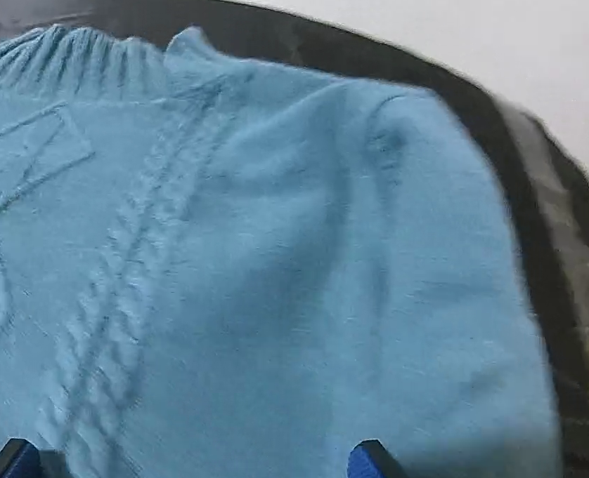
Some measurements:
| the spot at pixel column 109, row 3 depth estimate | 37.2 centimeters |
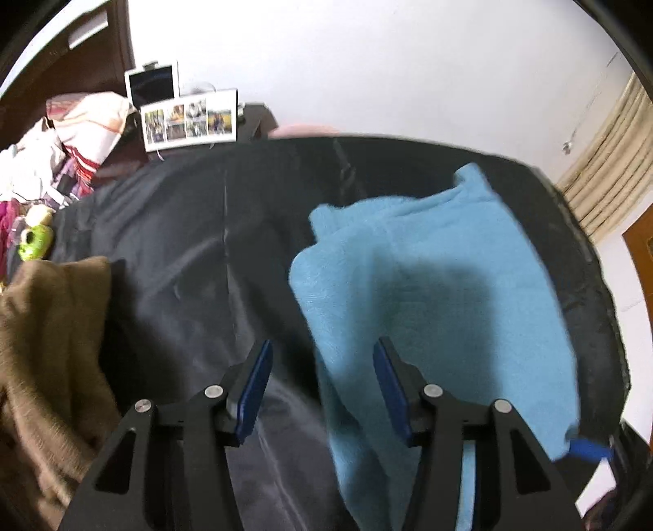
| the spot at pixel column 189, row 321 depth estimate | 18.3 centimeters |
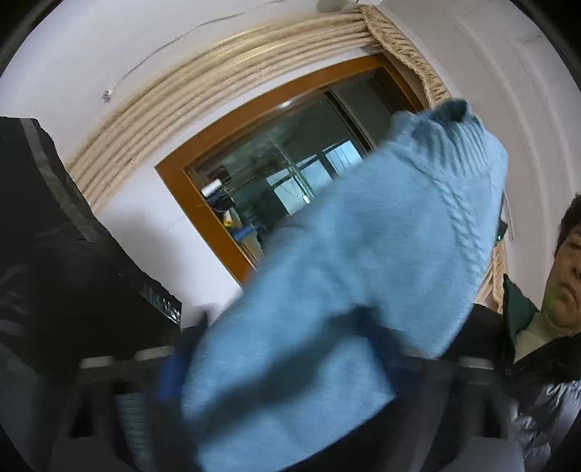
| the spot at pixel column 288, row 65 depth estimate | 97.4 centimeters |
